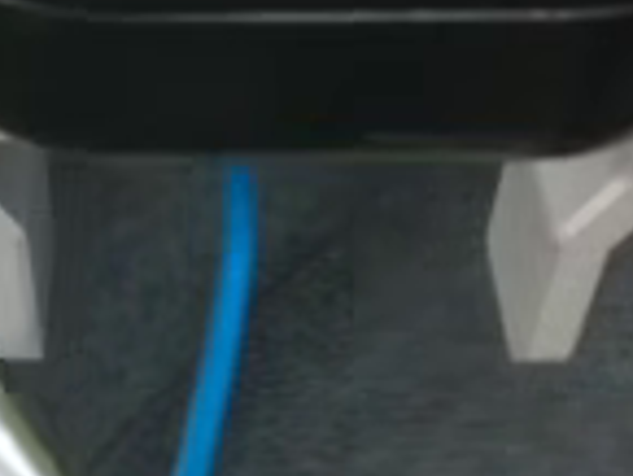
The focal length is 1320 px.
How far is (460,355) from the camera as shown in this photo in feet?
2.113

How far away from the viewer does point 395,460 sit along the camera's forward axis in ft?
2.082

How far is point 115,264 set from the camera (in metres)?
0.829

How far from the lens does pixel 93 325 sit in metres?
0.820

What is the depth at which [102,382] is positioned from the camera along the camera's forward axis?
0.799 m

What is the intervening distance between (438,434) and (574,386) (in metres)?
0.065

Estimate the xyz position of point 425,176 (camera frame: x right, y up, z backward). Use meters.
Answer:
(0.056, 0.031, -0.694)

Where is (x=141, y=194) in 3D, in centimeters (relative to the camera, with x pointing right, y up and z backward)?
(-11.1, 2.8, -83.8)

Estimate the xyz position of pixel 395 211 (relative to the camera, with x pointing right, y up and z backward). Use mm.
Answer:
(40, 13, -693)

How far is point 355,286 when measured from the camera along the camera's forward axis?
2.254 ft

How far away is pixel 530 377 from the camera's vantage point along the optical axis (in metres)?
0.631

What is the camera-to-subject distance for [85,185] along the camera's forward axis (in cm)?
85.5

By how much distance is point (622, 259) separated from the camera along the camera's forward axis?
0.640 metres
